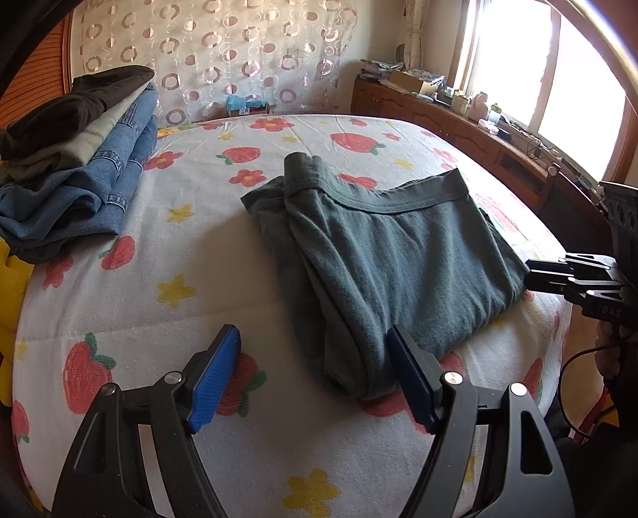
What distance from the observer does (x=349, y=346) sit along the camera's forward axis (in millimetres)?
100

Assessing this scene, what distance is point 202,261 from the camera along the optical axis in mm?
147

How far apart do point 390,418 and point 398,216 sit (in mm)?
136

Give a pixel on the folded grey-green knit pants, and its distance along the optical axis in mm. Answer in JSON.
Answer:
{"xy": [382, 259], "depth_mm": 140}

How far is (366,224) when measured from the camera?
0.156 metres

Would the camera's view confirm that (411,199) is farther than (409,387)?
Yes

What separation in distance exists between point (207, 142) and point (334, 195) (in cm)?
22.5

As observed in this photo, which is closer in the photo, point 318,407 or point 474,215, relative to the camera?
point 318,407

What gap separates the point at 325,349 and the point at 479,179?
380 millimetres

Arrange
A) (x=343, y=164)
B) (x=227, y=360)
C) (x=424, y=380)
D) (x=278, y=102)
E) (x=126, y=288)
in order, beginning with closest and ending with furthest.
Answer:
(x=424, y=380) < (x=227, y=360) < (x=126, y=288) < (x=343, y=164) < (x=278, y=102)

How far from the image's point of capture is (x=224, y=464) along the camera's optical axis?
77mm

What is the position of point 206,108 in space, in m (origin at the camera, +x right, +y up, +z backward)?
(-0.819, 1.237, -1.473)

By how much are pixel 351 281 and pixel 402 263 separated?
48 mm

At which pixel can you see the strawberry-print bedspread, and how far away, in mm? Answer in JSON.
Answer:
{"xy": [207, 255], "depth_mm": 151}

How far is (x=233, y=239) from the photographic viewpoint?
0.536 feet

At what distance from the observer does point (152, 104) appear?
20.9cm

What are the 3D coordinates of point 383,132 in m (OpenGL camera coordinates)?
(0.120, 0.235, -0.363)

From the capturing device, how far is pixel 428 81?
1.271 m

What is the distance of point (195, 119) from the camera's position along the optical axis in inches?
58.87
